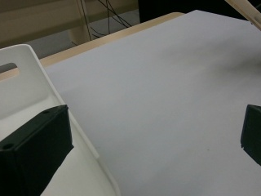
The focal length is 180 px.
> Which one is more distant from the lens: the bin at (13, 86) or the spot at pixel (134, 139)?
The bin at (13, 86) is the farther one.
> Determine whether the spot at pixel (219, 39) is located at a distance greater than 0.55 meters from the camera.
no
